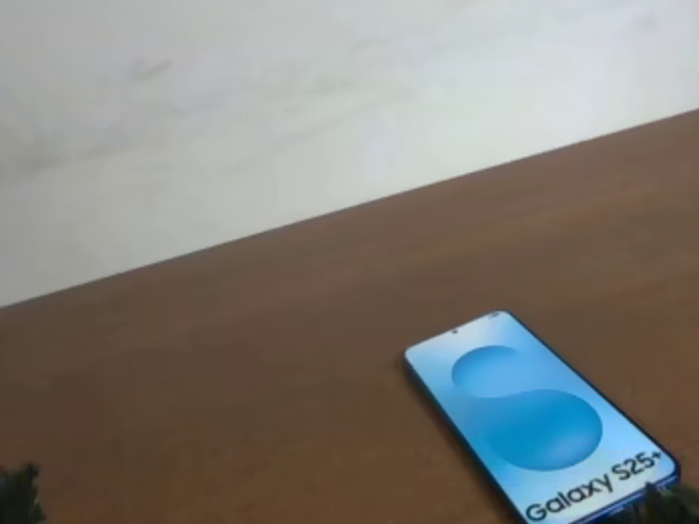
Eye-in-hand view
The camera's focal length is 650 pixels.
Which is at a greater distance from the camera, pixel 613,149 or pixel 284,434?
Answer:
pixel 613,149
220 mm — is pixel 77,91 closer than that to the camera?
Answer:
nope
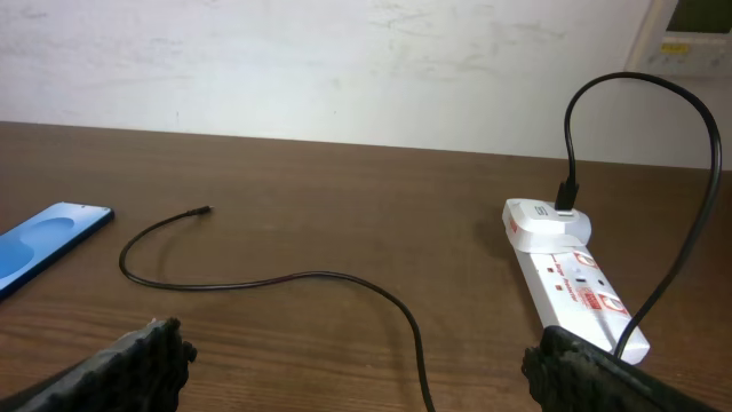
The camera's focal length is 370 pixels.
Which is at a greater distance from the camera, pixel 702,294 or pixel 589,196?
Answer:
pixel 589,196
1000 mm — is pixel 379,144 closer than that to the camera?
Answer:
yep
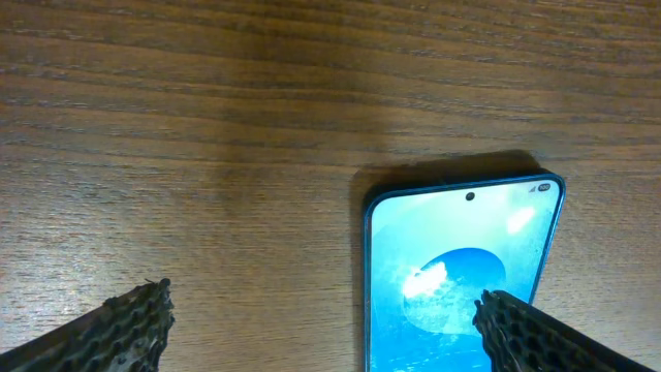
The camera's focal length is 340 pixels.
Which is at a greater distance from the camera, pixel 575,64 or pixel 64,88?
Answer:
pixel 575,64
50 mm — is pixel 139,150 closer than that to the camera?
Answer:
nope
